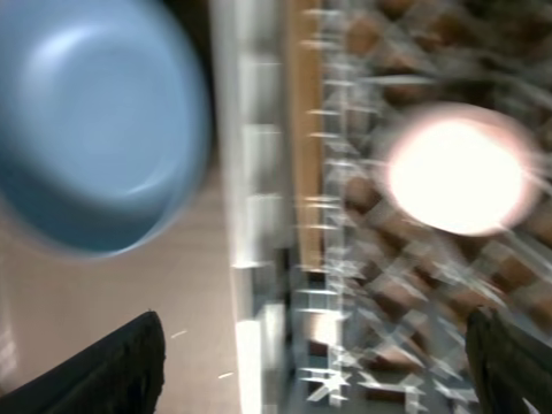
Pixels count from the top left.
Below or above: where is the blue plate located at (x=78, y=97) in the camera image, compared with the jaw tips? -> Above.
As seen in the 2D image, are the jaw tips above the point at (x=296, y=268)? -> No.
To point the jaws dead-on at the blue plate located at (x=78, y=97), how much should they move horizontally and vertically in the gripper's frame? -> Left by 19.4 cm and up by 2.5 cm.
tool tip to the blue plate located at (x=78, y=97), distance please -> Roughly 31.6 cm.
